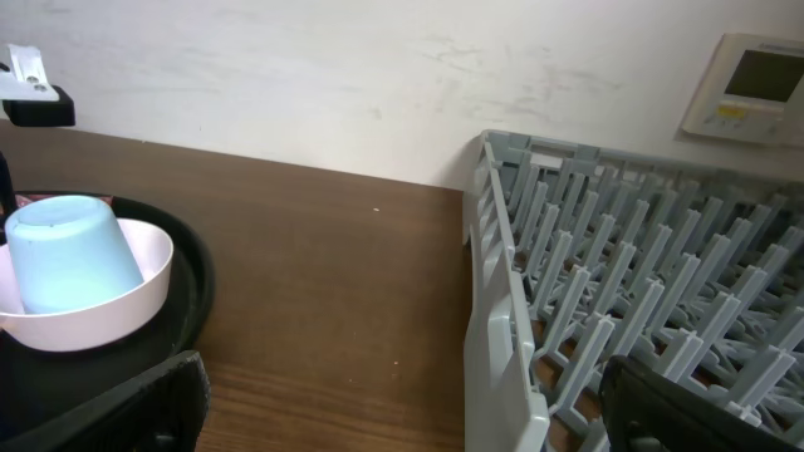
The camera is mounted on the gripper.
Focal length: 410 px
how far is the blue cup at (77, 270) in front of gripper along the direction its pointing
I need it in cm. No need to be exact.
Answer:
around 15 centimeters
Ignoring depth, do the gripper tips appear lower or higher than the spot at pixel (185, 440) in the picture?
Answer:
higher
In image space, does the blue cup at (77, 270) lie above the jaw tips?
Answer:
yes
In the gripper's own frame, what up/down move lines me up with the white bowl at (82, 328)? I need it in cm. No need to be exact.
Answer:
down: 10 centimeters
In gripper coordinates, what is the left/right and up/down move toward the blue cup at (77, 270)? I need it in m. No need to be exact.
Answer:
left: 0.21 meters; down: 0.06 meters
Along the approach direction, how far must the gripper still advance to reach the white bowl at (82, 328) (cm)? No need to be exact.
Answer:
around 14 centimeters
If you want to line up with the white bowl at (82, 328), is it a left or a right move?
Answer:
left
